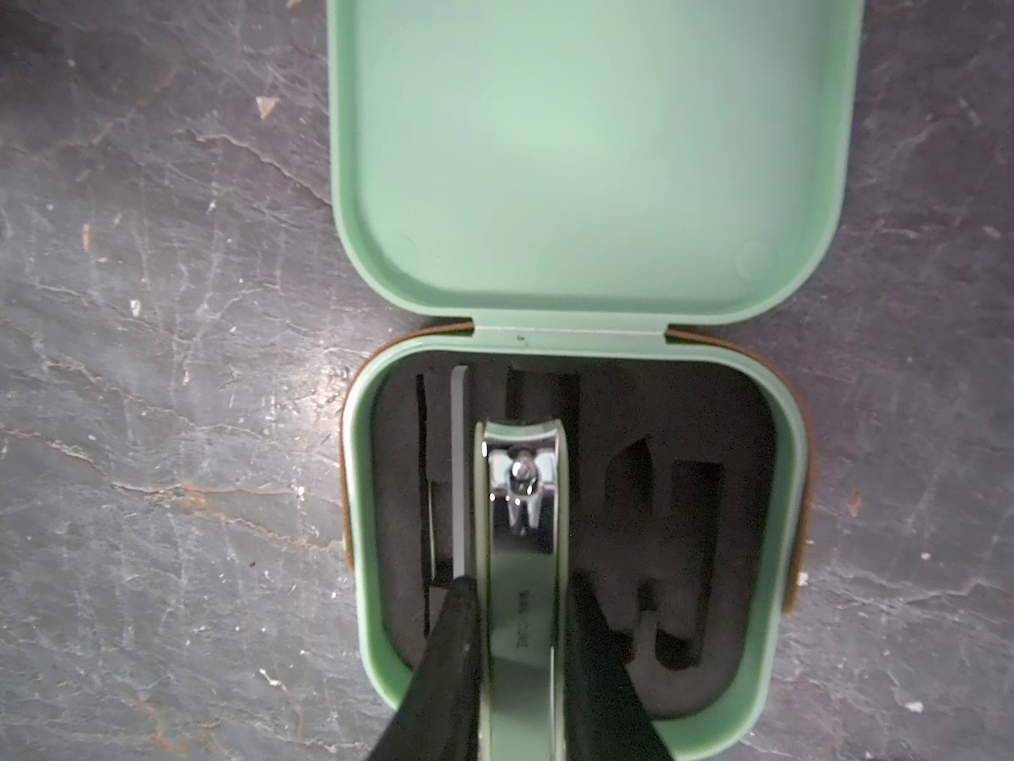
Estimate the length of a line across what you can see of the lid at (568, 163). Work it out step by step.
True span ≈ 12.2 cm
Edge pixels: (333, 163), (845, 163)
Apparent span = 845 - 333 = 512 px
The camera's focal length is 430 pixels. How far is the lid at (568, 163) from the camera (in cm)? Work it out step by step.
Depth = focal length · true span / apparent span = 430 · 12.2 / 512 = 10.2 cm
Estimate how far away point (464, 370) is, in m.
0.11
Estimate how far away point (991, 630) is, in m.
0.12
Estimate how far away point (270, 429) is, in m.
0.13
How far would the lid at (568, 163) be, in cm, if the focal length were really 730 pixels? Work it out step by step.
Depth = focal length · true span / apparent span = 730 · 12.2 / 512 = 17.4 cm
